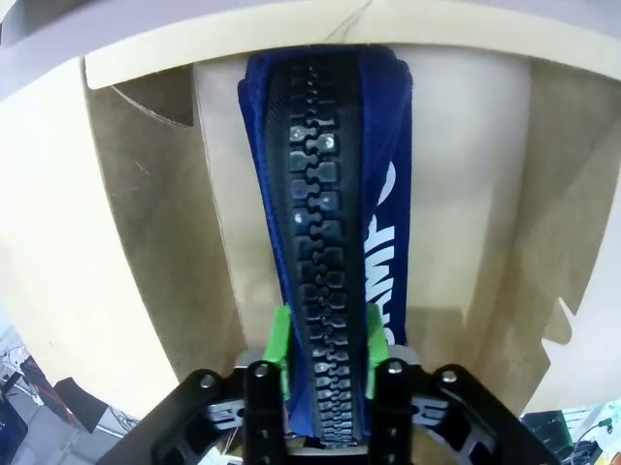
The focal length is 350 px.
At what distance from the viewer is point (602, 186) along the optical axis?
0.097 meters

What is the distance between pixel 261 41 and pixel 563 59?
0.284ft

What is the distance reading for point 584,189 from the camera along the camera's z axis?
0.109m

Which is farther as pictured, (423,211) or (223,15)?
(423,211)

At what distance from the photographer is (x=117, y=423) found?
2290 mm

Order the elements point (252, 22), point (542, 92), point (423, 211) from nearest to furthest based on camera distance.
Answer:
1. point (252, 22)
2. point (542, 92)
3. point (423, 211)

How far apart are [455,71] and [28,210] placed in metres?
0.230

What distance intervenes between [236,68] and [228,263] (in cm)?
12.1

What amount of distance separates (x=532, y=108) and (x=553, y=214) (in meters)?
0.059

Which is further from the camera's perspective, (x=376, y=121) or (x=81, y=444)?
(x=81, y=444)

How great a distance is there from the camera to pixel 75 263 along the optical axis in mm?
144

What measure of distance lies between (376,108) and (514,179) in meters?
0.117

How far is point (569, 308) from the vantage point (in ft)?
0.390

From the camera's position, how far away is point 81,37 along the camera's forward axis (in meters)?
0.165

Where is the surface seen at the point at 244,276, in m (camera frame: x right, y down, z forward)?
(-0.044, 0.025, 0.227)

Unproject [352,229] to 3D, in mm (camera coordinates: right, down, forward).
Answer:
(12, -3, 101)

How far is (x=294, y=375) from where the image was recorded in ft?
0.408

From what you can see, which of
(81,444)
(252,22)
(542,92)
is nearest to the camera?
(252,22)

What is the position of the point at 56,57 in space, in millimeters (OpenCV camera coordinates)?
(-178, -127, 173)

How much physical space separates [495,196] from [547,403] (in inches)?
9.45

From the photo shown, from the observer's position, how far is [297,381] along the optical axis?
0.417ft

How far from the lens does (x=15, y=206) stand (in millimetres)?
143
